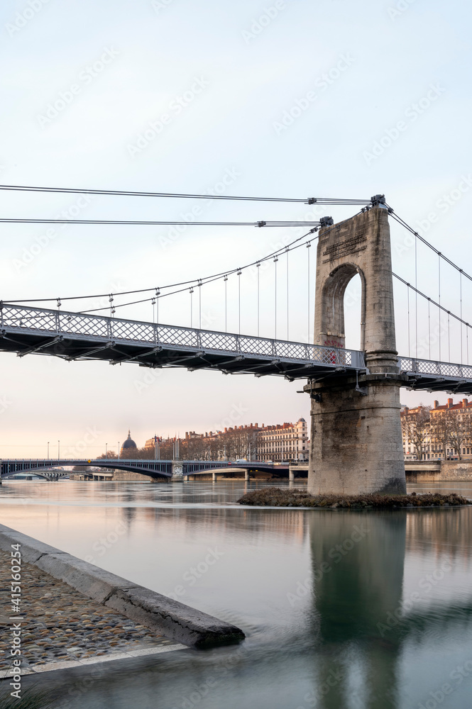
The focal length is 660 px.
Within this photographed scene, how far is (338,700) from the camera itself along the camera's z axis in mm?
6039

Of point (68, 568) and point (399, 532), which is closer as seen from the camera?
point (68, 568)

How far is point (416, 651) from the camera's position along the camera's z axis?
7582mm

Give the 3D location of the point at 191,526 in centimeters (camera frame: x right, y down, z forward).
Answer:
(-158, 608, 2345)

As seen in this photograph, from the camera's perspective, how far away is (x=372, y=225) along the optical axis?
34312 mm

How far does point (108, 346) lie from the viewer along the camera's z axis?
27.4 m

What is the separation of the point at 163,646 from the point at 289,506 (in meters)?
27.4

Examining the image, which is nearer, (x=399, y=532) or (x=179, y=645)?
(x=179, y=645)

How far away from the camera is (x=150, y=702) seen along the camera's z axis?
5664mm

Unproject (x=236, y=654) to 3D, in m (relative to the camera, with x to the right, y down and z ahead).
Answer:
(0.01, 3.16, 7.00)

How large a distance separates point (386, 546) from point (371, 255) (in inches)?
770

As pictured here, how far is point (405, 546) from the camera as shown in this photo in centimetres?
1734

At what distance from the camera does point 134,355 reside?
2959 centimetres

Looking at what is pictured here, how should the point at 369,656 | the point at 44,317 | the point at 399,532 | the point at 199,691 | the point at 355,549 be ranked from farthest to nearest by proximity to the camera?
1. the point at 44,317
2. the point at 399,532
3. the point at 355,549
4. the point at 369,656
5. the point at 199,691

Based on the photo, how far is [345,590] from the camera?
37.0 ft

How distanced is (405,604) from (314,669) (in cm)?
393

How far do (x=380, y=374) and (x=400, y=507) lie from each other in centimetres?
649

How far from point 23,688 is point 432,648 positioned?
468cm

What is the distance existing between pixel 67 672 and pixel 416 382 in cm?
3461

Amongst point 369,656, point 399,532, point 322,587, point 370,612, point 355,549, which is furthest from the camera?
point 399,532

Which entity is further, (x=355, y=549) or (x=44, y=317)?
(x=44, y=317)

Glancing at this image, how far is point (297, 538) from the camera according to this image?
62.0 ft

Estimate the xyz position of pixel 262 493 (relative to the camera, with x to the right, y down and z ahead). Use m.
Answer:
(1.50, 7.94, 37.81)
